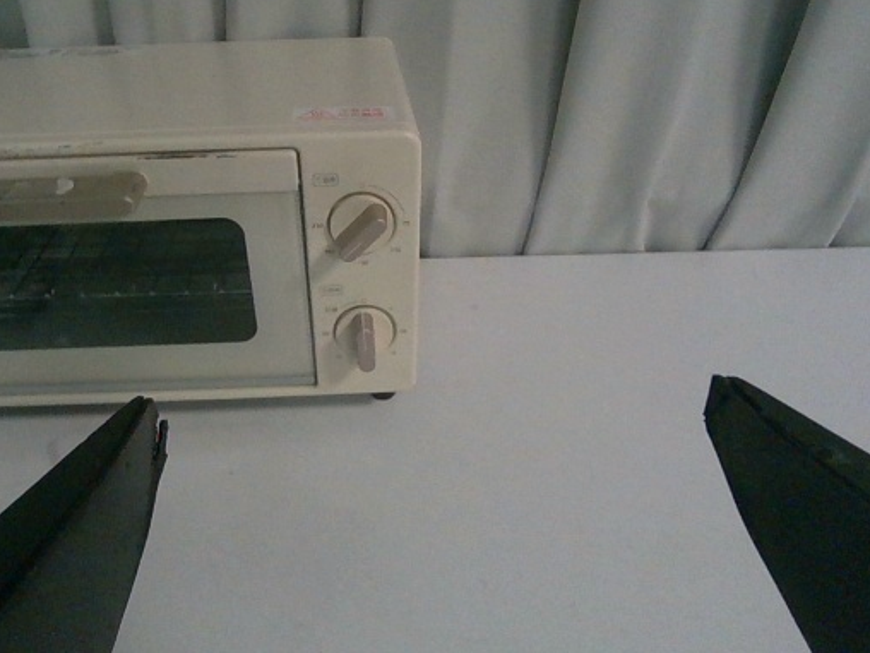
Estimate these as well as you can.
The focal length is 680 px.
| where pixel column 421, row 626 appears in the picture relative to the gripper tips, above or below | below |
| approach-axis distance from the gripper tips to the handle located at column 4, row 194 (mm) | 231 |
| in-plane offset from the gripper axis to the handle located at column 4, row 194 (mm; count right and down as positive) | [-181, 76] |
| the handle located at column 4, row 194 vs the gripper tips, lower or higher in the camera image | higher |
